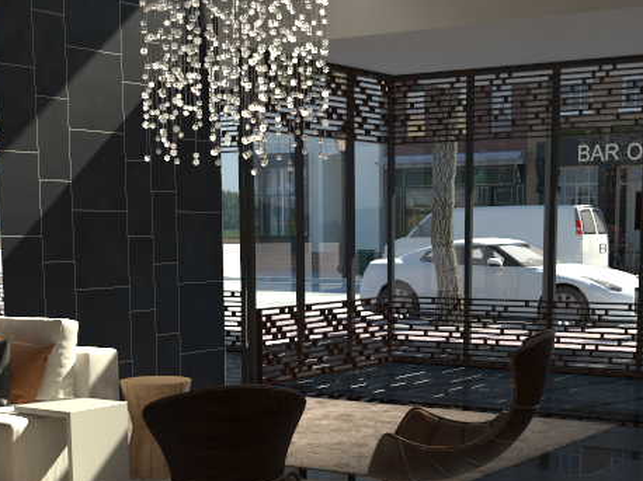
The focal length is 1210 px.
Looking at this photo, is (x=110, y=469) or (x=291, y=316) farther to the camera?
(x=291, y=316)

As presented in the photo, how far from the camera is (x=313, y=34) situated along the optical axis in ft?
32.5

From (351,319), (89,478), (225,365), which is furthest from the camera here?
(351,319)

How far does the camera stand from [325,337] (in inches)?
439

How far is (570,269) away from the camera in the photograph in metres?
11.1

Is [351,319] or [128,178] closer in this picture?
[128,178]

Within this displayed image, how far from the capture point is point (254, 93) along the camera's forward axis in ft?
33.8

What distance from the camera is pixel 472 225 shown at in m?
11.7

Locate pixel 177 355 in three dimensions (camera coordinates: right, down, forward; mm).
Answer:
(-1141, 915, 9592)

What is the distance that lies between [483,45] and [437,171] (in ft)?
6.52

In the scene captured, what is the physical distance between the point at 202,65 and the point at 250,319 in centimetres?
209

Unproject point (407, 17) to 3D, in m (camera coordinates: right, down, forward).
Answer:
(0.65, -1.64, 9.42)

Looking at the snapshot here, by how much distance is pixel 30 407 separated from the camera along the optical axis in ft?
19.8

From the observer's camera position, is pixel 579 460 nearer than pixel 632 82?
Yes

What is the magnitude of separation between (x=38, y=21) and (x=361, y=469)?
389 centimetres

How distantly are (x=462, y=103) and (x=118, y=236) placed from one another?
13.5ft

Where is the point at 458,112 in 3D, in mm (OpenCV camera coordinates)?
(1301, -1183, 11800)

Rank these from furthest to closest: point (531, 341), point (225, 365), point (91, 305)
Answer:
point (225, 365), point (91, 305), point (531, 341)

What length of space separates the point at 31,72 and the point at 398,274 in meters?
4.85

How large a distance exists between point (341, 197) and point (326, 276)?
0.78 m

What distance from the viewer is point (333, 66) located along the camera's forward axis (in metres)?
11.3

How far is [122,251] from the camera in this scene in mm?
9108

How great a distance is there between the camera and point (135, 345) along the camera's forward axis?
9.19 meters
